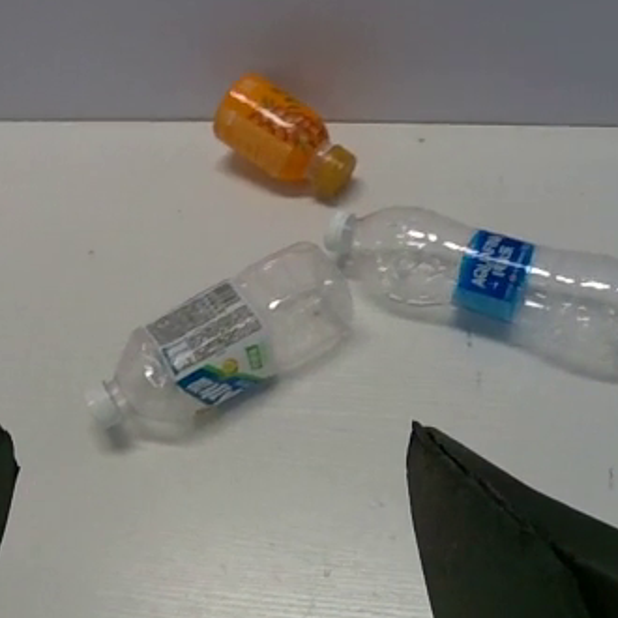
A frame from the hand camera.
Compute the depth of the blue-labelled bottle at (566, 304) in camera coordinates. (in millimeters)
About 485mm.
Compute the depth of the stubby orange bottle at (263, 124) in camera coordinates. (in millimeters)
About 595mm.
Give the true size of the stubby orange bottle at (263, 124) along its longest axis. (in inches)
close to 4.8in
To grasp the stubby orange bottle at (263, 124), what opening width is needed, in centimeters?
6.1cm or so.
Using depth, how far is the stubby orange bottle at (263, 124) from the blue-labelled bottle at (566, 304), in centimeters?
Somewhere around 27.4cm.
